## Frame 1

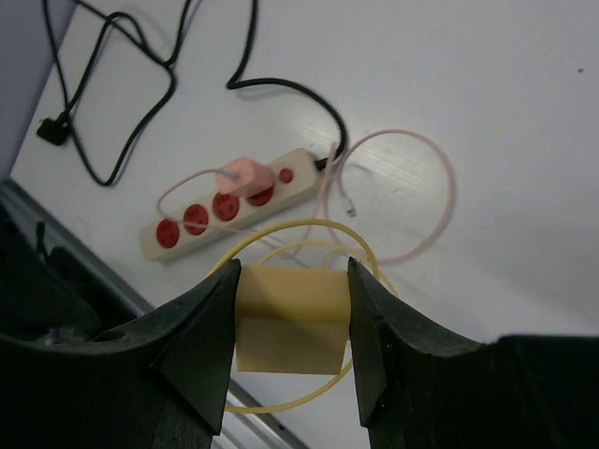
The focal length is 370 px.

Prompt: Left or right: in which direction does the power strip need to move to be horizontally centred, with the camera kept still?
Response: Right

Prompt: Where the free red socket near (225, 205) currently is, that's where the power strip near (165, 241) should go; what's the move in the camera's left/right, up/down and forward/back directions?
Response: 8.2 cm to the right, then 4.2 cm up, then 3.3 cm back

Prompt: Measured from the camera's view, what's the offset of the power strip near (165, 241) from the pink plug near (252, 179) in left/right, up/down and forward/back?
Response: 12.1 cm to the left, then 6.3 cm down, then 9.2 cm forward

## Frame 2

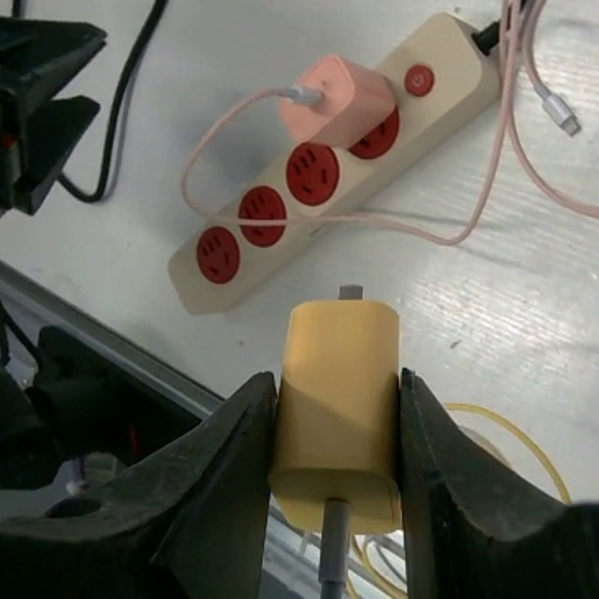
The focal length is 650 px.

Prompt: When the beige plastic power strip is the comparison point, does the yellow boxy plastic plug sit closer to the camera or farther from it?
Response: Closer

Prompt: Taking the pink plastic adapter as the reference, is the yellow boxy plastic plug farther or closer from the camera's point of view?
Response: Closer

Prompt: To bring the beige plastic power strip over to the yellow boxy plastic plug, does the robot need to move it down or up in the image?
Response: Down

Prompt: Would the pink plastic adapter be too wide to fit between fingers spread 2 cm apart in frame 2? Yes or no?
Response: Yes

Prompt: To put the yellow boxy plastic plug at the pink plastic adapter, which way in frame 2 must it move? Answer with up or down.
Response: Up

